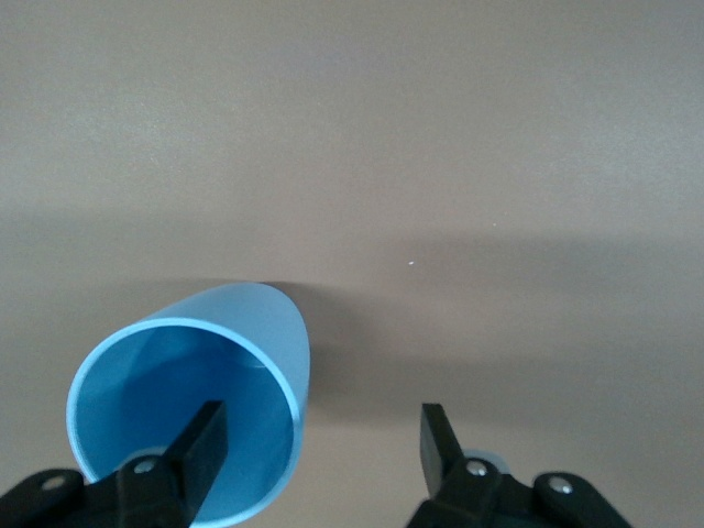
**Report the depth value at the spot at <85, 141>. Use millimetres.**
228

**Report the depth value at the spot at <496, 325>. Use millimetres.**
240

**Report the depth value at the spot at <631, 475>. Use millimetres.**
254

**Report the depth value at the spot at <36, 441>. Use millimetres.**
264

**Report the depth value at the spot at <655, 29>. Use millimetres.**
209

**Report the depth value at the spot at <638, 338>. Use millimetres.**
238

